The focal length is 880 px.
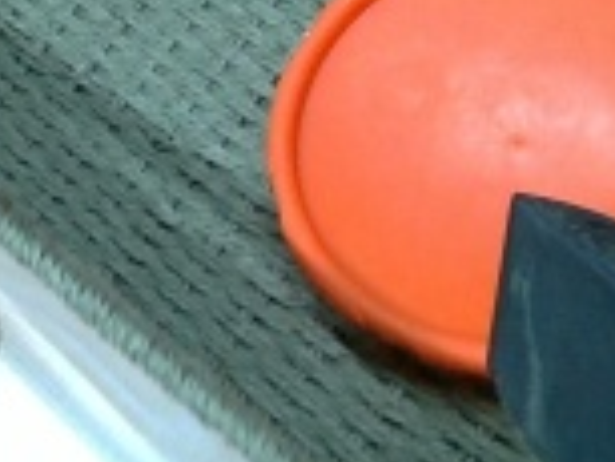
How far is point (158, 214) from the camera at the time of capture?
0.311 meters

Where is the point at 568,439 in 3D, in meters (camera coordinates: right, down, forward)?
(0.026, 0.021, 0.095)

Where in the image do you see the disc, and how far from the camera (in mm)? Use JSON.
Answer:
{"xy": [548, 114], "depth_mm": 271}

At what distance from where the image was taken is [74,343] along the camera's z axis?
1.006 ft

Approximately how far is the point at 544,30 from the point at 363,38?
0.055 meters

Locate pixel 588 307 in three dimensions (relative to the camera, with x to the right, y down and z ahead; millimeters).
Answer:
(27, 7, 91)

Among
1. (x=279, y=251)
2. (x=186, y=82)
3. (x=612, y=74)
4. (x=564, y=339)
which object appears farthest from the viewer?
(x=186, y=82)

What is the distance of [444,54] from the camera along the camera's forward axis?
285 millimetres

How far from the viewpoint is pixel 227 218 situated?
0.999 feet

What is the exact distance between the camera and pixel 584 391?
0.092m

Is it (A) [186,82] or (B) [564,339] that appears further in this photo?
(A) [186,82]

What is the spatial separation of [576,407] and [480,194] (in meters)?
0.178

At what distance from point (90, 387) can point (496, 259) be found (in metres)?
0.141

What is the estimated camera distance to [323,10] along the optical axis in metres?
0.325

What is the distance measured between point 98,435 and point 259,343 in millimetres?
64

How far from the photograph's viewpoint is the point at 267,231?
0.299 meters

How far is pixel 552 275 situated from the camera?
0.097m

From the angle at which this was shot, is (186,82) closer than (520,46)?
No
